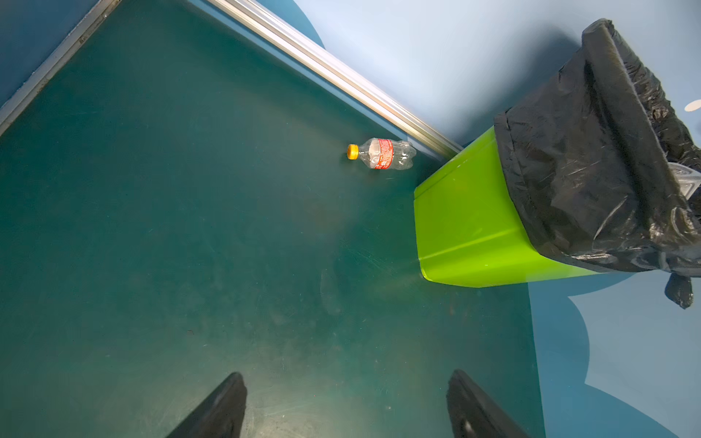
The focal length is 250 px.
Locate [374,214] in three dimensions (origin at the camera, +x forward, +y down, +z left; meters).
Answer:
(0.536, -0.034, -0.059)

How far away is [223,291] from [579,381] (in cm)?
84.4

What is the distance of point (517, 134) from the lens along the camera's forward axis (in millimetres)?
381

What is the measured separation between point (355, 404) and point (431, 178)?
0.448m

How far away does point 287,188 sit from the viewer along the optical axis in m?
0.456

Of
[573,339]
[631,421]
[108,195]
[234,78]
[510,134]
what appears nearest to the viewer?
[108,195]

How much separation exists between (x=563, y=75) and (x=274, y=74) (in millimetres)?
497

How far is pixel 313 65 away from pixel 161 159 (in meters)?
0.331

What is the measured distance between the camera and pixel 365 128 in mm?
596

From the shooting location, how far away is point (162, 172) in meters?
0.369

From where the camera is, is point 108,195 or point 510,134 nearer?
point 108,195

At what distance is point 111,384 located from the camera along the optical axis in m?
0.286

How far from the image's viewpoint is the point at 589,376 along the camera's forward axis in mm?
601

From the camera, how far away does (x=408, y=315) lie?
1.665ft

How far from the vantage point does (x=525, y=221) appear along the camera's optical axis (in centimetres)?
35.5

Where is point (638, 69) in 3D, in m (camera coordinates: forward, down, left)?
(0.344, -0.213, -0.409)

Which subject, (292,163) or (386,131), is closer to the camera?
(292,163)

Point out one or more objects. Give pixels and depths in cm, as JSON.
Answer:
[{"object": "bottle", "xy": [382, 153], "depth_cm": 53.6}]
